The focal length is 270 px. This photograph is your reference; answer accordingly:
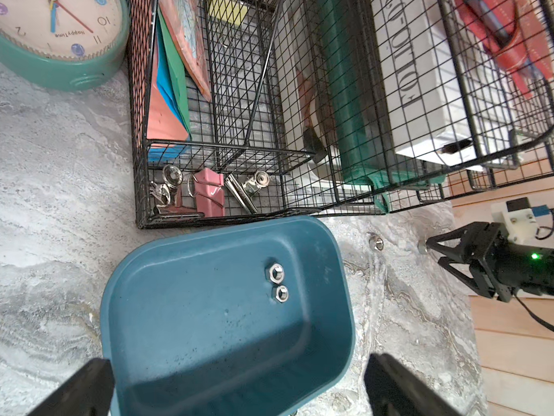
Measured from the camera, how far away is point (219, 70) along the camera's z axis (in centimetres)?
33.4

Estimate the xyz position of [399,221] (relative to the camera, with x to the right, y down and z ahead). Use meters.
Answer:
(0.206, 0.022, 0.502)

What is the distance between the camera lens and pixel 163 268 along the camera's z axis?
0.253m

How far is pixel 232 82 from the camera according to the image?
342 millimetres

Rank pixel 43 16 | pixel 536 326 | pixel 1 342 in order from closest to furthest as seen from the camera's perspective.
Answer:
pixel 1 342 < pixel 43 16 < pixel 536 326

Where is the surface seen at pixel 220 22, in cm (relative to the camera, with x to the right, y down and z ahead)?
(-7.6, -22.5, 34.6)

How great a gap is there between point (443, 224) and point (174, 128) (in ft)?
1.854

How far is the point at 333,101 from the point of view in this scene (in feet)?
0.950

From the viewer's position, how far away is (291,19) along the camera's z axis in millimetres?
348

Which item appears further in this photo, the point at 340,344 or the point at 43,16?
the point at 340,344

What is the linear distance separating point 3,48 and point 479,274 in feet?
2.019

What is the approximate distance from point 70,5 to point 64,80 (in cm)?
6.3

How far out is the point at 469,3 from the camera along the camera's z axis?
213mm

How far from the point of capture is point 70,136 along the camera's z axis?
22.6 cm

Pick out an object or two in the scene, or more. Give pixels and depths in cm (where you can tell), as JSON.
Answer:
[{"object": "binder clips", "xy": [207, 193], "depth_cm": 27.2}, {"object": "storage box", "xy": [195, 320], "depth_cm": 26.4}, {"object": "black wire organiser", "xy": [236, 90]}]

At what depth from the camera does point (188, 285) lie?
26.5 cm

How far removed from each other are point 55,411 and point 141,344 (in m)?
0.196

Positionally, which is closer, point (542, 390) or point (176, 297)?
point (176, 297)
